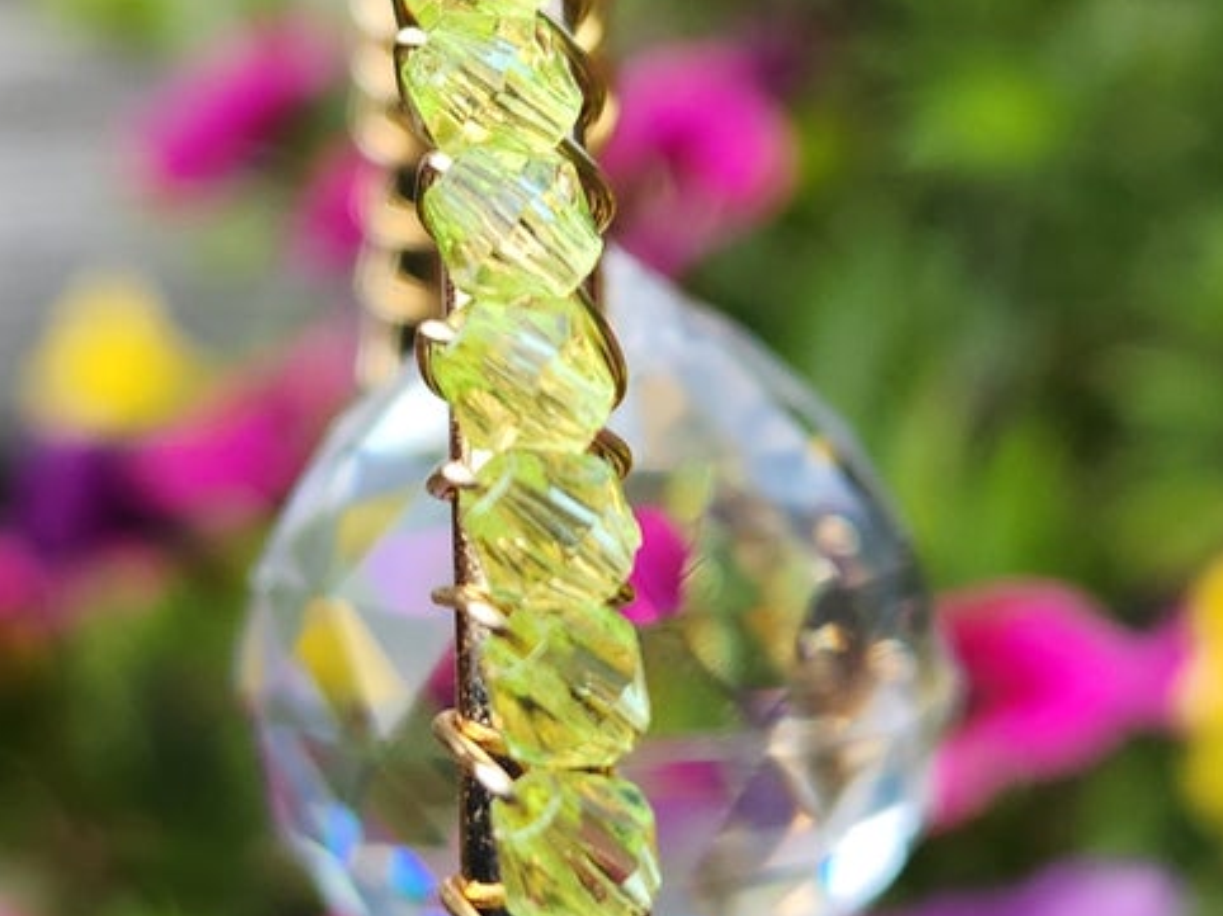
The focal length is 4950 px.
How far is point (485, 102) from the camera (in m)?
0.192
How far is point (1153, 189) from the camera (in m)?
0.378
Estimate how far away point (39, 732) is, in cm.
37.0
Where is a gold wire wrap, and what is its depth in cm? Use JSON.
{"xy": [523, 658], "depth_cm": 18.8}
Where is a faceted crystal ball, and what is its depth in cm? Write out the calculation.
Position in the image: (714, 638)
Opposite edges: (244, 658), (937, 653)
Size in the image = sqrt((937 - 244)^2 + (658 - 653)^2) = 693 px
Physical size: about 3.1 cm
Distance = focal length * physical size / size in the image = 4950 * 3.1 / 693 = 22.1 cm
